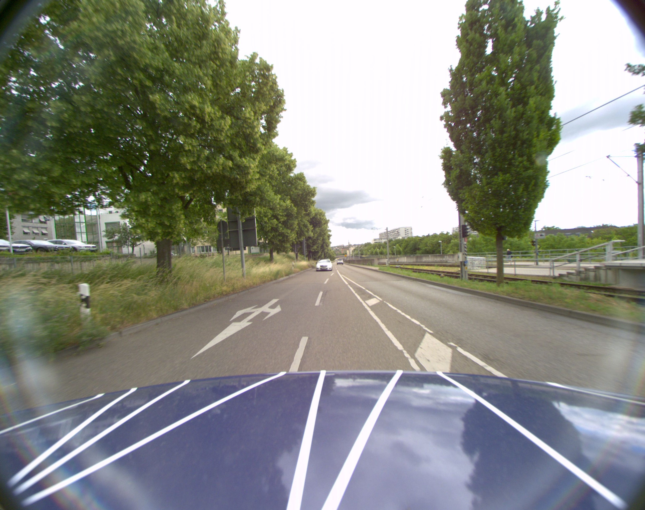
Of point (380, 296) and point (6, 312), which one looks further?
point (380, 296)

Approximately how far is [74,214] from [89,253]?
20210mm

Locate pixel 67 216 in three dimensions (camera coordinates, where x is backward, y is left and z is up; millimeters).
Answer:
(-6008, 6794, 1086)

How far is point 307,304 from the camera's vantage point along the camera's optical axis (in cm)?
797

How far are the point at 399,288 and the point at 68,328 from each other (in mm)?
10961

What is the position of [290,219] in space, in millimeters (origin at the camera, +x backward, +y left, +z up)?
(-22104, 3256, 3667)

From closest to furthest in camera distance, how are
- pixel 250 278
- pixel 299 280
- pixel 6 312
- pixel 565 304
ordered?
pixel 6 312
pixel 565 304
pixel 250 278
pixel 299 280

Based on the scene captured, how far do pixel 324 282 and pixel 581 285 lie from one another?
12898mm

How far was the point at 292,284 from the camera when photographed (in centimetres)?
1416

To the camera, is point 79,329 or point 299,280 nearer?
point 79,329

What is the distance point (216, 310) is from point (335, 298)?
14.0ft

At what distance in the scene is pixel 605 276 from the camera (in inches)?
405

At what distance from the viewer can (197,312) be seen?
280 inches

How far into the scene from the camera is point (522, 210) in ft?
26.4

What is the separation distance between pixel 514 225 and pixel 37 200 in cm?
1407

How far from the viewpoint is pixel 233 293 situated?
9.82m

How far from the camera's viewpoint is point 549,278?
12.6 m

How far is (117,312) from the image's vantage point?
5.17m

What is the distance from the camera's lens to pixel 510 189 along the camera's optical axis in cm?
796

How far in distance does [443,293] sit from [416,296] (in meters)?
1.48

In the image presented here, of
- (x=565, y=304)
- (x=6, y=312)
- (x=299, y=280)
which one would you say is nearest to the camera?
(x=6, y=312)

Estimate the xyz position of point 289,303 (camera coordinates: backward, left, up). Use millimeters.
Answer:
(-8320, 1261, -1681)
